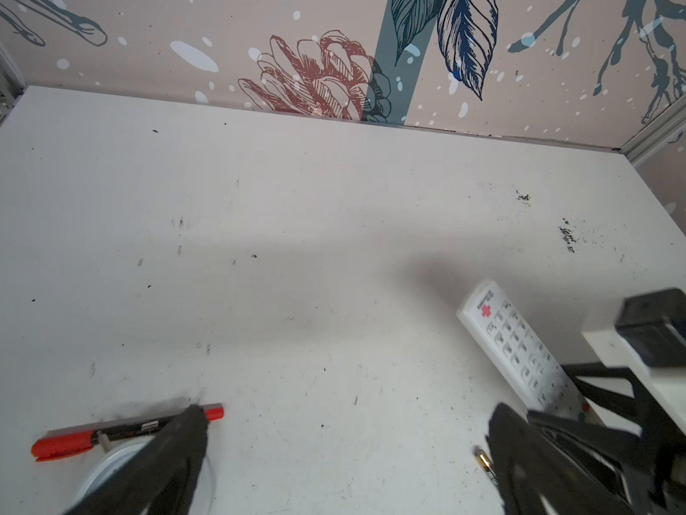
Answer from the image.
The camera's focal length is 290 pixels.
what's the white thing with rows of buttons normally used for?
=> It's a remote, used to control a device from a distance.
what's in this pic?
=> A scuffed white tabletop with a white remote by a black gripper on the right, a red and black marker on the left, and patterned wallpaper behind.
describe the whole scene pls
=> A white table with dark specks and scuffs stands against a wall with floral and leaf-patterned wallpaper. A white remote is at a black gripper on the right, and a red and black marker lies at the lower left near a round white object. The middle of the table is mostly clear.
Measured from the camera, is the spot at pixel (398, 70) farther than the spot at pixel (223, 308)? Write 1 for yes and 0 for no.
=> 1
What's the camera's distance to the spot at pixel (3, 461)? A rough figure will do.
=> 0.23m
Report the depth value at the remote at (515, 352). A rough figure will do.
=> 0.25m
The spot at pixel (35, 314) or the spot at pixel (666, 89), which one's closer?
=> The spot at pixel (35, 314)
